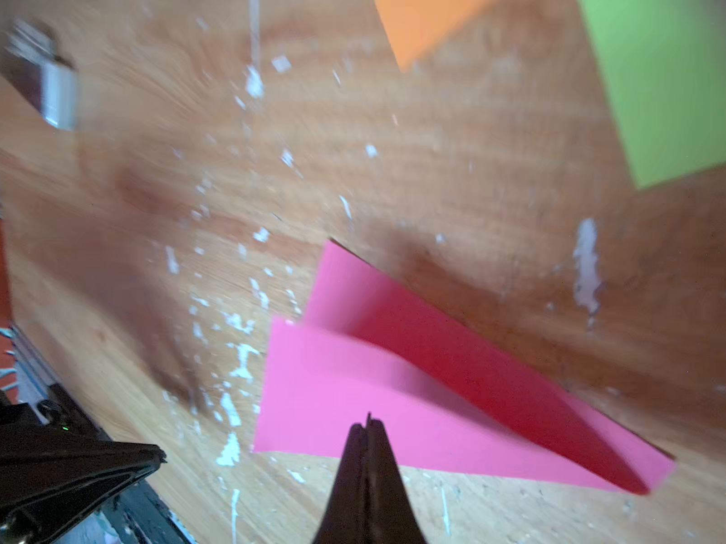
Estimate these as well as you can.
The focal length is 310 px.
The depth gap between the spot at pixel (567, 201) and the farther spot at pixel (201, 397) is 137 mm.
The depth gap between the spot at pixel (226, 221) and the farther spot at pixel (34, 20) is 116 mm.
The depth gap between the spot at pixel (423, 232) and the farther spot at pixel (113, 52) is 110 mm.
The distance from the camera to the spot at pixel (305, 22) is 143 mm.
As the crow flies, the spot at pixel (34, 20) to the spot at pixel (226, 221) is 346 mm.
